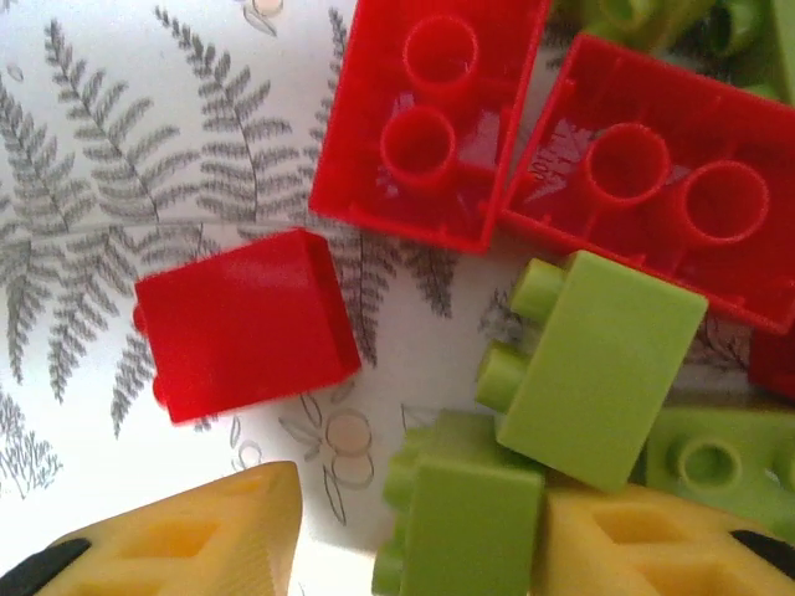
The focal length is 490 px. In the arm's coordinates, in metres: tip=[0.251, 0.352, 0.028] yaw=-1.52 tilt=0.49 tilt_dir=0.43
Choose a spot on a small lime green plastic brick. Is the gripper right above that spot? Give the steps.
Small lime green plastic brick: pixel (465, 496)
Spot straight below the gripper: (407, 482)
Offset right in the picture: about 0.013 m
Offset up in the picture: about 0.005 m (measured parallel to the ground, though from here the point appears below the landing spot)
Picture right, in the arm's axes = (cos(yaw), sin(yaw)) = (cos(-1.52), sin(-1.52)) = (0.051, -0.999)
Picture up, in the arm's axes = (-sin(yaw), cos(yaw)) = (0.999, 0.051)
Move = offset right * picture right + offset up * picture up = 0.013 * (0.051, -0.999) + 0.005 * (0.999, 0.051) = (0.006, -0.013) m
Goal = tip + move = (0.251, 0.352) + (0.006, -0.013) = (0.257, 0.339) m
Length of the move = sqrt(0.006^2 + (-0.013)^2) = 0.014 m
Lined up (within 0.02 m)? 0.014 < 0.02, so yes
